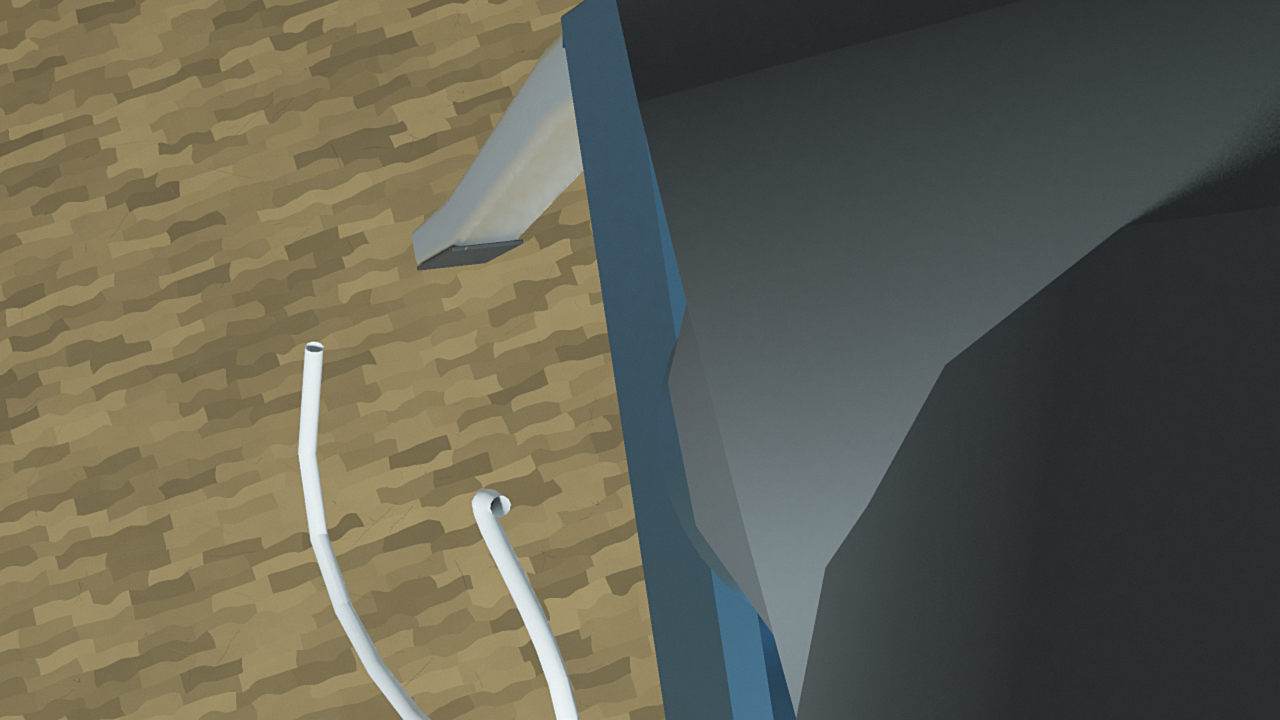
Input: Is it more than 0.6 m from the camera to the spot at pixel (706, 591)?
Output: no
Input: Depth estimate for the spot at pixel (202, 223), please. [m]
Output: about 1.86 m
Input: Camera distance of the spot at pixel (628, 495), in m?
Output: about 1.73 m
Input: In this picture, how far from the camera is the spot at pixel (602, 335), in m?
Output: about 1.78 m
